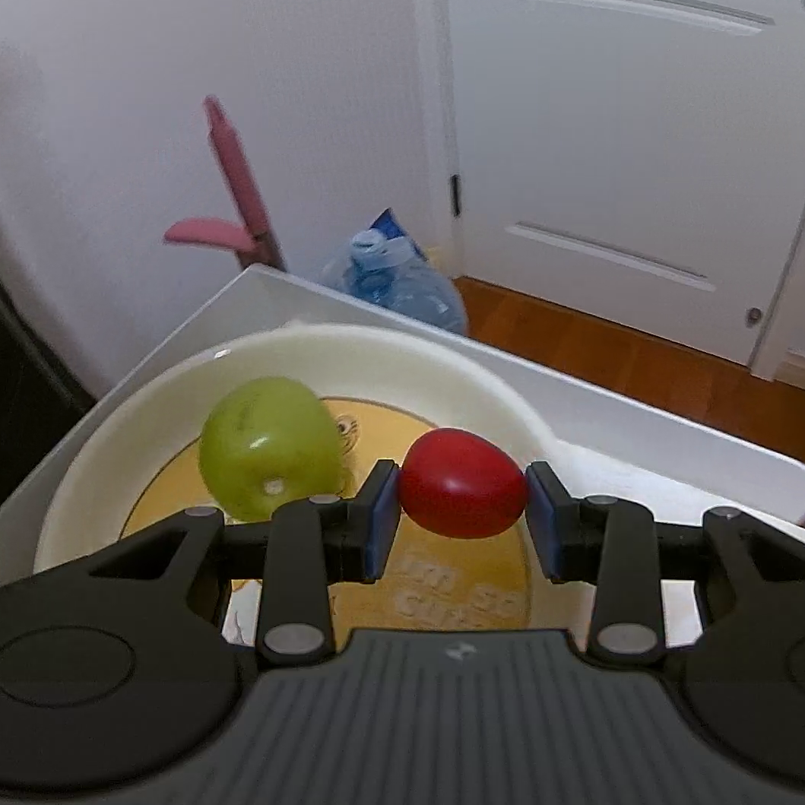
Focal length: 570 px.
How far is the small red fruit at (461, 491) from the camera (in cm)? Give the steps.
True span ≈ 2.5 cm
Edges: (445, 536), (481, 438)
Span in the image = sqrt((481 - 445)^2 + (536 - 438)^2) = 104 px
Depth = focal length * true span / span in the image = 570 * 2.5 / 104 = 13.7 cm
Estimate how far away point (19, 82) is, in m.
0.435
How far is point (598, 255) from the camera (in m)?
1.242
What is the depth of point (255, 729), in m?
0.041
